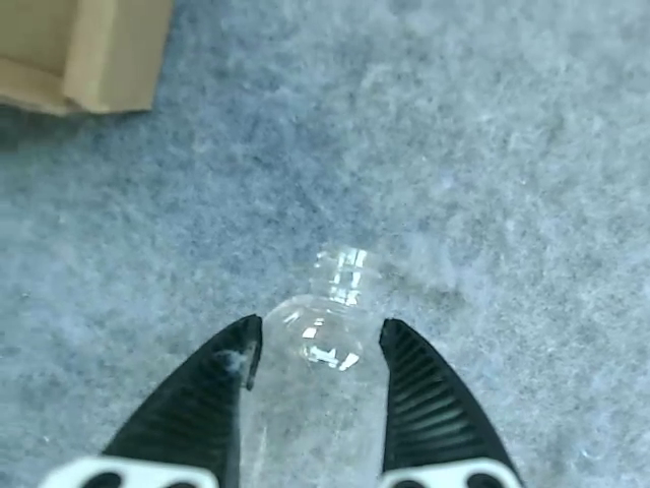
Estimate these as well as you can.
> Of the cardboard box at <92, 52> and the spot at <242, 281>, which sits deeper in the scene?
The spot at <242, 281>.
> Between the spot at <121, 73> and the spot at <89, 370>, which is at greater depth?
The spot at <89, 370>.
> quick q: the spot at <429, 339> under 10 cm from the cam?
No.
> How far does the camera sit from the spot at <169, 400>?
Roughly 9.0 cm.
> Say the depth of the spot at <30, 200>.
Roughly 12.6 cm.
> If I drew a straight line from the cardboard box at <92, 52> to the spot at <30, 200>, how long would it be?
Roughly 6.6 cm.
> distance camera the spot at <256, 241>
Roughly 13.3 cm.
